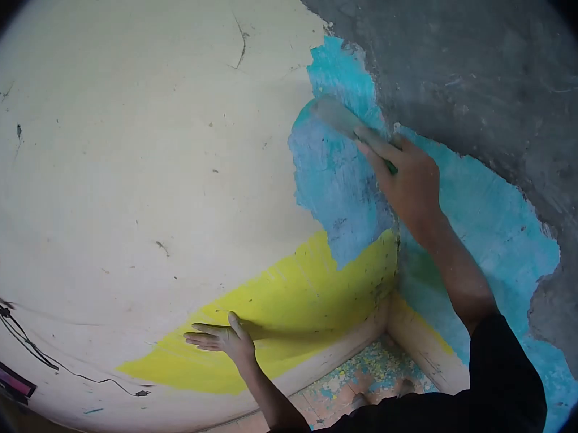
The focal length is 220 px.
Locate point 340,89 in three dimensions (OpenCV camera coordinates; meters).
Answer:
(0.075, -0.190, 0.285)

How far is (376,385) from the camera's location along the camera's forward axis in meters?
1.088

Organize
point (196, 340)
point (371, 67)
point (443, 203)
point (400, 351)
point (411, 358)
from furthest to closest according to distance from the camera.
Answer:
point (400, 351) → point (411, 358) → point (196, 340) → point (443, 203) → point (371, 67)

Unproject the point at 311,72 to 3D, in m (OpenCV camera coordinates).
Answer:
(0.030, -0.194, 0.253)

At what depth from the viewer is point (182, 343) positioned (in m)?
0.409

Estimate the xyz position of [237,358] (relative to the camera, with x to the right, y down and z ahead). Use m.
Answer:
(-0.115, 0.313, 0.409)

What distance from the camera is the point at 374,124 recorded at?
0.344m

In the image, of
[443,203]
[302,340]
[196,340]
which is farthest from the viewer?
[302,340]

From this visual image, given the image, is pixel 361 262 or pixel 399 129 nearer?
pixel 399 129

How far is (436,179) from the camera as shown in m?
0.228

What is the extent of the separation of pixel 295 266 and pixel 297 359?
568mm

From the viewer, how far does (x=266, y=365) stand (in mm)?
665

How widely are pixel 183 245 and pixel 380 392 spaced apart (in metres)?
1.552

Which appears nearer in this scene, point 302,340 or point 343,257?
point 343,257

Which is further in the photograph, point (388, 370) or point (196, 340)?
point (388, 370)

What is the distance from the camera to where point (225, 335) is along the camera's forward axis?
0.429 metres

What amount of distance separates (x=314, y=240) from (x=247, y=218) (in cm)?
15.7

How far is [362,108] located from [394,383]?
5.275ft

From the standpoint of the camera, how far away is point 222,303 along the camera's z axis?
0.404 meters

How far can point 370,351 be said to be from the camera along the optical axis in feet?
4.156

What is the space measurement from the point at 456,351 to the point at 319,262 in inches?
28.05

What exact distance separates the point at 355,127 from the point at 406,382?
161.9 cm

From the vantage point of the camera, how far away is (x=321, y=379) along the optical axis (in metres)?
1.232
